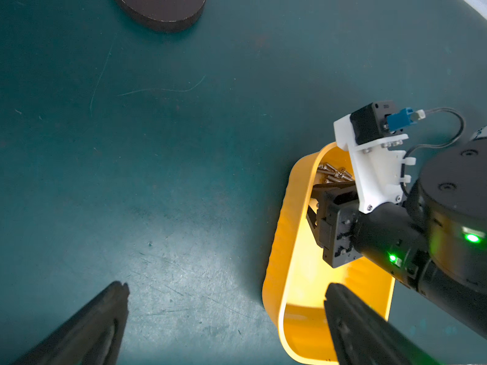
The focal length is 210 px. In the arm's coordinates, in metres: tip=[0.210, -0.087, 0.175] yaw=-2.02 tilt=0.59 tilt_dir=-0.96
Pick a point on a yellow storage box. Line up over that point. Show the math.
Yellow storage box: pixel (298, 277)
Going straight down, the gripper lands at: (185, 229)
Offset right in the image ~ 0.160 m
Offset up in the image ~ -0.073 m
Image right, in the arm's axes = (cos(yaw), sin(yaw)) = (cos(-2.02), sin(-2.02)) = (-0.434, -0.901)
Image up, in the arm's axes = (-sin(yaw), cos(yaw)) = (0.901, -0.434)
Move = offset right * image right + offset up * image up = 0.160 * (-0.434, -0.901) + (-0.073) * (0.901, -0.434) = (-0.135, -0.112) m
Goal = tip + move = (0.210, -0.087) + (-0.135, -0.112) = (0.075, -0.199) m
Length of the move = sqrt((-0.135)**2 + (-0.112)**2) = 0.175 m
Lined up before the move (within 0.02 m)? 0.175 >= 0.02, so no
